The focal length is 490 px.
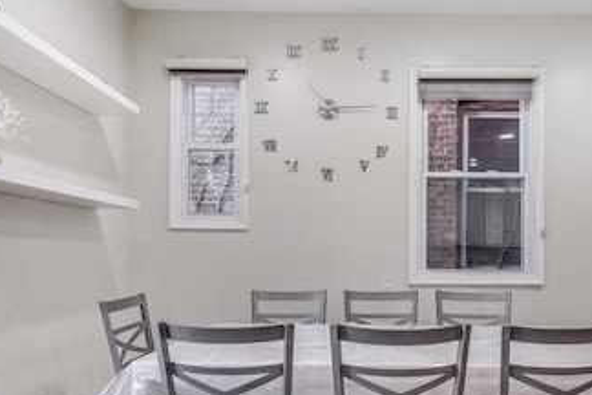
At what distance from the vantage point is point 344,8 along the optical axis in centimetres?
340

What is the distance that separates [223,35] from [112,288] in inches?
71.8

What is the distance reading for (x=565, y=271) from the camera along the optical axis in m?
3.09

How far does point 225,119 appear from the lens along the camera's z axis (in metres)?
3.52

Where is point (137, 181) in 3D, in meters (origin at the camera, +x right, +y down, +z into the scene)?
(-1.04, -0.08, 3.49)

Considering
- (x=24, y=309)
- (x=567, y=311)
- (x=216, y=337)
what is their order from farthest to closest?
(x=567, y=311) > (x=24, y=309) > (x=216, y=337)

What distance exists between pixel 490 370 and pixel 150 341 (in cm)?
160

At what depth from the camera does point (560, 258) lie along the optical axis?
10.2 ft

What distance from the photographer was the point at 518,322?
308 centimetres

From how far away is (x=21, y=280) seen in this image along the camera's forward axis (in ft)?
7.84

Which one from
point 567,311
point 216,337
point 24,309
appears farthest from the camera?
point 567,311

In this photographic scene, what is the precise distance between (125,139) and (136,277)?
36.4 inches

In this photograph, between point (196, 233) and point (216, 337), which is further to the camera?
point (196, 233)

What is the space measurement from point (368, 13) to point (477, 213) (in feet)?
5.09

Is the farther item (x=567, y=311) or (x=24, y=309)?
(x=567, y=311)

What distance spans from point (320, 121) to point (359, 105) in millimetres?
283

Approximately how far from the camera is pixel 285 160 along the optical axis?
11.1 ft

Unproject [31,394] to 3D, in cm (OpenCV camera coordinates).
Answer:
(-125, 96, 241)

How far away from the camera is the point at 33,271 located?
248 cm

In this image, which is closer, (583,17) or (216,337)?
(216,337)

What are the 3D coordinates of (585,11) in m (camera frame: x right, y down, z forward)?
(1.96, -1.24, 3.22)

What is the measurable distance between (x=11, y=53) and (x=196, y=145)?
136cm

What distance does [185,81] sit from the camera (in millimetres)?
3571
